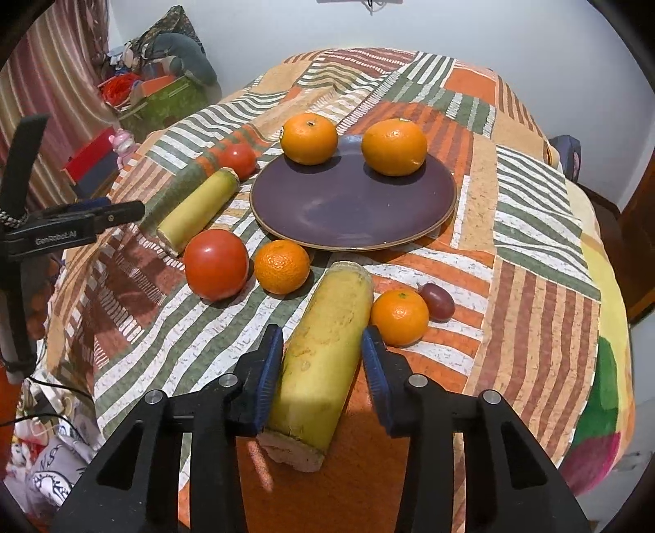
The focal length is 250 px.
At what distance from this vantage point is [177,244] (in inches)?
7.81

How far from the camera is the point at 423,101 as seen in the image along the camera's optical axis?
32.4 centimetres

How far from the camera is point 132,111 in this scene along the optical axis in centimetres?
93.5

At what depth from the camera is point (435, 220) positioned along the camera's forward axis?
0.566ft

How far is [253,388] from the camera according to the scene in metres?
0.074

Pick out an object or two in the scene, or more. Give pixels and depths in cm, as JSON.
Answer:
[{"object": "striped patchwork cloth", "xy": [532, 213], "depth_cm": 18.5}, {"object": "dark purple plate", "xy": [352, 205], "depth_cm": 21.7}, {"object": "dark plum", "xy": [437, 306], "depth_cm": 14.2}]

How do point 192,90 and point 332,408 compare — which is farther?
point 192,90

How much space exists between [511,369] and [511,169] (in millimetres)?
244

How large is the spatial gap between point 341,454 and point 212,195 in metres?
0.244

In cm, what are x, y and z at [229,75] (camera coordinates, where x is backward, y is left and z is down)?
(-113.5, 55.7, -120.7)

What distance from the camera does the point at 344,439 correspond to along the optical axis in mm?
107

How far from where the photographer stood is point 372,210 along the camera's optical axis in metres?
0.209

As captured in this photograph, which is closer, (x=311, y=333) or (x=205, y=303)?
(x=311, y=333)

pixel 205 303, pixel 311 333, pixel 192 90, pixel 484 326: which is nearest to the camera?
pixel 311 333

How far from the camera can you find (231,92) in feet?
4.088

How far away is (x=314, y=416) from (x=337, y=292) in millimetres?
63

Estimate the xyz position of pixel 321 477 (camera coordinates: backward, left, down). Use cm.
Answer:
(-9.6, -0.1, 10.3)
